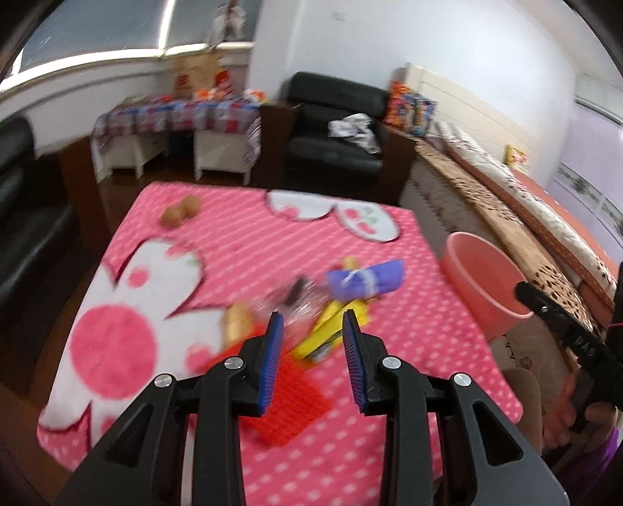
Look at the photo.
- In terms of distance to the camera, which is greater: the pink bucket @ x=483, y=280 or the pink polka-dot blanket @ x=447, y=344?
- The pink bucket.
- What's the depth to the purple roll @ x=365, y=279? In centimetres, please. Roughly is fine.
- 27 centimetres.
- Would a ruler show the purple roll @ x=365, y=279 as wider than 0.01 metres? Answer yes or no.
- Yes.
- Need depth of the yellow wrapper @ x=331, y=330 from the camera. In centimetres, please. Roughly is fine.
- 21 centimetres.
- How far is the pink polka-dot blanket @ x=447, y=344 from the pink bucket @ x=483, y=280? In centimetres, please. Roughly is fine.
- 29 centimetres.
